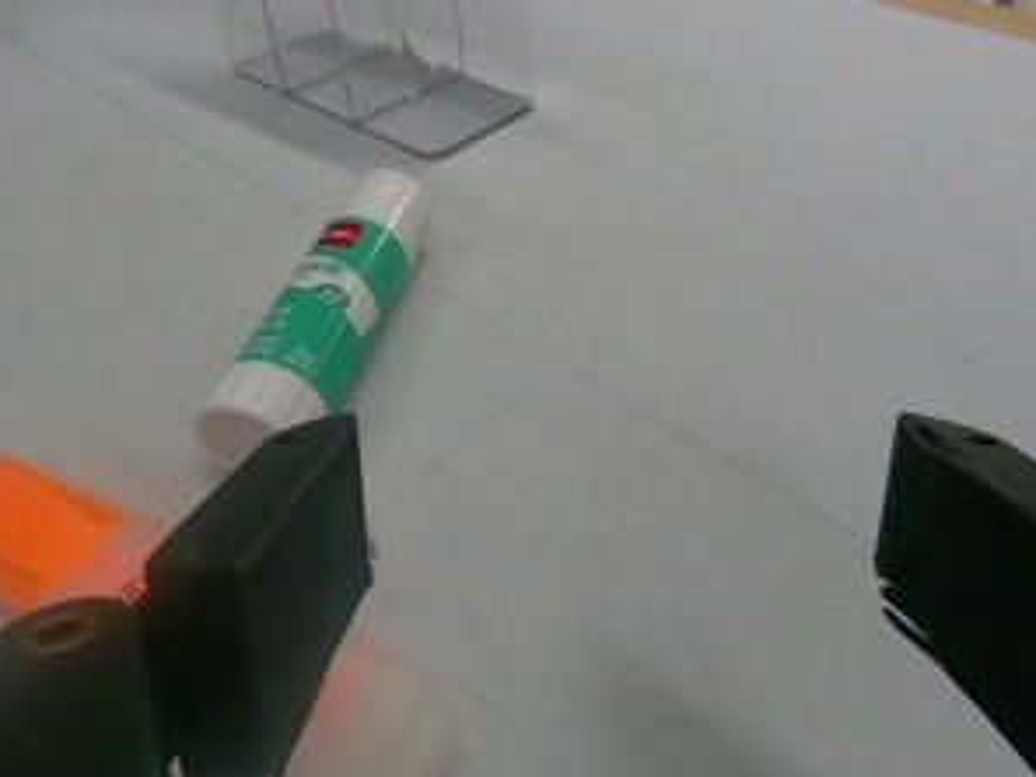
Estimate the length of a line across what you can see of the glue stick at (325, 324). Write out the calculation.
True span ~ 2.3 cm
Opposite edges: (282, 295), (363, 350)
Apparent span = sqrt((363 - 282)**2 + (350 - 295)**2) = 98 px
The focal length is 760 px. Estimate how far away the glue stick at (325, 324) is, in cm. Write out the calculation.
Depth = focal length * true span / apparent span = 760 * 2.3 / 98 = 17.8 cm
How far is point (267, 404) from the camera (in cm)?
15.9
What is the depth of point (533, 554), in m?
0.16
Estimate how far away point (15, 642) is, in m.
0.06
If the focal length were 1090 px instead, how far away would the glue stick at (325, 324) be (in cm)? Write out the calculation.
Depth = focal length * true span / apparent span = 1090 * 2.3 / 98 = 25.6 cm
